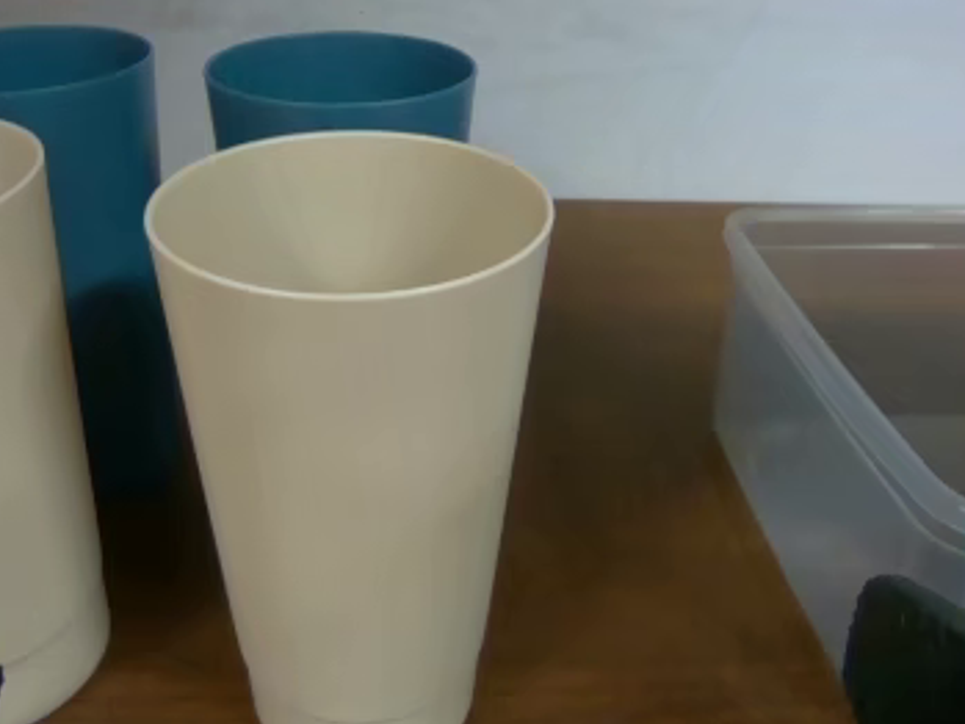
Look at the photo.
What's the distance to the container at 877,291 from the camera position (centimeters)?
38.3 centimetres
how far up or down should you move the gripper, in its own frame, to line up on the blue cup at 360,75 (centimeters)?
up: 0.4 centimetres
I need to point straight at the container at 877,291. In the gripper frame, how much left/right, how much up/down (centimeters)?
right: 19.2 centimetres, down: 8.9 centimetres
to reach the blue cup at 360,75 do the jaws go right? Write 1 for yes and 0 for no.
0
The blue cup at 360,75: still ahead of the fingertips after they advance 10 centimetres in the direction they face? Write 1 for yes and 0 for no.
1
